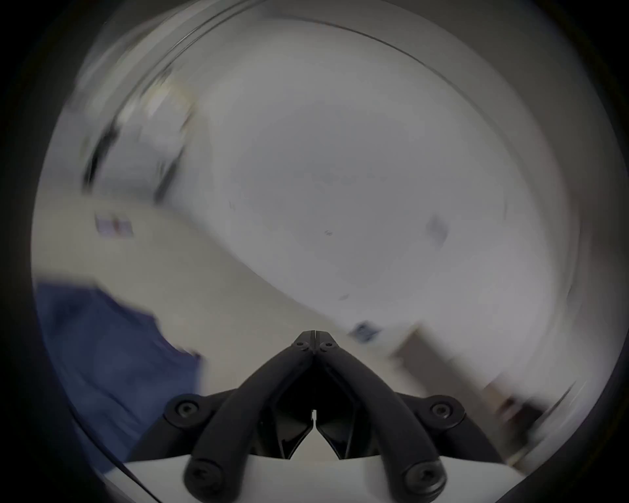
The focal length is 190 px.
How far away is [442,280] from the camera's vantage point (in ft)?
4.299

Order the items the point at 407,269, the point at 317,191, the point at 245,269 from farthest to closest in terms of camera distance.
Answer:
the point at 407,269, the point at 317,191, the point at 245,269

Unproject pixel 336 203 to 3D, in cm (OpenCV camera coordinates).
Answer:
(13.8, -31.4, 118.0)

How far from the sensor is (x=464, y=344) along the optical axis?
1429 millimetres

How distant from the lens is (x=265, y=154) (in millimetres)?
1114

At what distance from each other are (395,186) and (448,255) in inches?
29.33

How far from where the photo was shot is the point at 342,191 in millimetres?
1175

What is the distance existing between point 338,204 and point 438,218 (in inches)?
32.66

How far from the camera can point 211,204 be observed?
111.2cm

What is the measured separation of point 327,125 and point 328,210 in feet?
2.062

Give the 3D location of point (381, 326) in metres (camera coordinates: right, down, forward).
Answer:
(0.507, 0.574, 1.294)

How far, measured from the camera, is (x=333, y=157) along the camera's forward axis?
1.148 metres

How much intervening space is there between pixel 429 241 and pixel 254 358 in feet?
4.554

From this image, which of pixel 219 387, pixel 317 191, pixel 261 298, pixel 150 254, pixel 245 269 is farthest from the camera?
pixel 317 191

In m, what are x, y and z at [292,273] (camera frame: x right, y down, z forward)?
(-0.149, 0.139, 1.194)

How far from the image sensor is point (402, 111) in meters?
1.135

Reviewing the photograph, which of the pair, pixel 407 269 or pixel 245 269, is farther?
pixel 407 269

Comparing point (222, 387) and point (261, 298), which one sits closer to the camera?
point (222, 387)

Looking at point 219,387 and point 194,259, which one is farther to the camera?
point 194,259

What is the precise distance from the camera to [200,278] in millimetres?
594

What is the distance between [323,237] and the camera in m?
1.193

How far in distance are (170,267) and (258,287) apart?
1.728 feet

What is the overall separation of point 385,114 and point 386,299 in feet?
4.739
